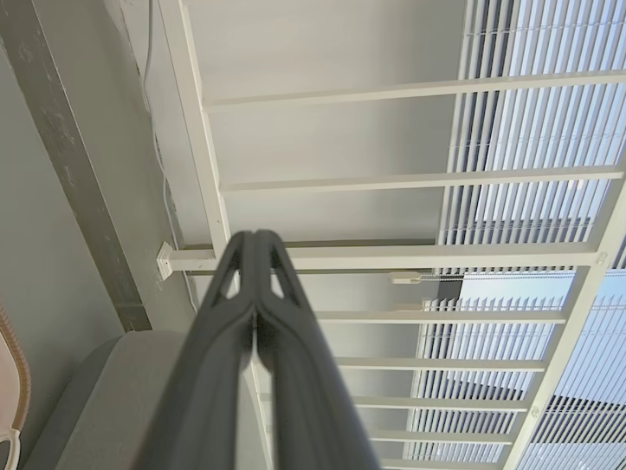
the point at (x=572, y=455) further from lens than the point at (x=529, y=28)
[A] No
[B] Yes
B
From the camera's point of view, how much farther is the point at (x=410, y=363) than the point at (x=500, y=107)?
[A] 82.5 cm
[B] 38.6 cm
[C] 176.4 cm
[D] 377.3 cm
B
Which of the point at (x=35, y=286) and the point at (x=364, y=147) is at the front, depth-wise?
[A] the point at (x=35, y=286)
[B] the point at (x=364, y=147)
A
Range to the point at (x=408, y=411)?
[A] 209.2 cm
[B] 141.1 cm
B
